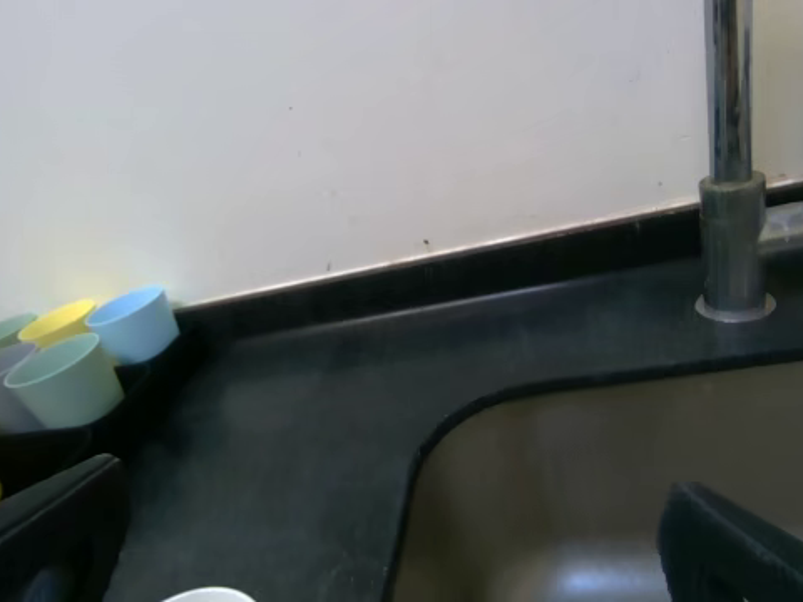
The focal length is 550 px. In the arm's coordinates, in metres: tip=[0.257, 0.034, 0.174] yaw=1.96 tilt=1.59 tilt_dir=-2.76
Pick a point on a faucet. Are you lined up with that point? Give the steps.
Faucet: at (728, 168)
Spot straight below the gripper: below the picture
Error right in the picture ≈ 0.197 m
Error up in the picture ≈ 0.281 m
Picture right, in the arm's axes = (cos(yaw), sin(yaw)) = (cos(1.96), sin(1.96)) = (-0.379, 0.925)
Picture up, in the arm's axes = (-sin(yaw), cos(yaw)) = (-0.925, -0.379)
Move = error right * picture right + error up * picture up = 0.197 * (-0.379, 0.925) + 0.281 * (-0.925, -0.379) = (-0.335, 0.076) m
New position = tip + move = (0.257, 0.034) + (-0.335, 0.076) = (-0.078, 0.110) m
Distance to move = sqrt((-0.335)^2 + 0.076^2) = 0.344 m
Lined up (within 0.02 m)? 0.344 >= 0.02, so no
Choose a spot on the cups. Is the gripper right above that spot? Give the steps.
Cups: at (29, 385)
Spot straight below the gripper: below the picture
Error right in the picture ≈ -0.321 m
Error up in the picture ≈ 0.269 m
Picture right, in the arm's axes = (cos(yaw), sin(yaw)) = (cos(1.96), sin(1.96)) = (-0.379, 0.925)
Picture up, in the arm's axes = (-sin(yaw), cos(yaw)) = (-0.925, -0.379)
Move = error right * picture right + error up * picture up = -0.321 * (-0.379, 0.925) + 0.269 * (-0.925, -0.379) = (-0.127, -0.399) m
New position = tip + move = (0.257, 0.034) + (-0.127, -0.399) = (0.130, -0.365) m
Distance to move = sqrt((-0.127)^2 + (-0.399)^2) = 0.419 m
Lined up (within 0.02 m)? 0.419 >= 0.02, so no
